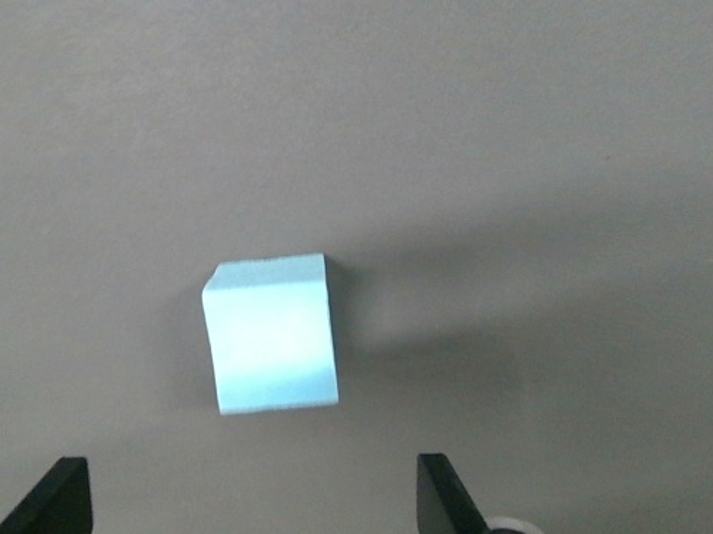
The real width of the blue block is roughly 5.5 cm.
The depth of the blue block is 25.2 cm.
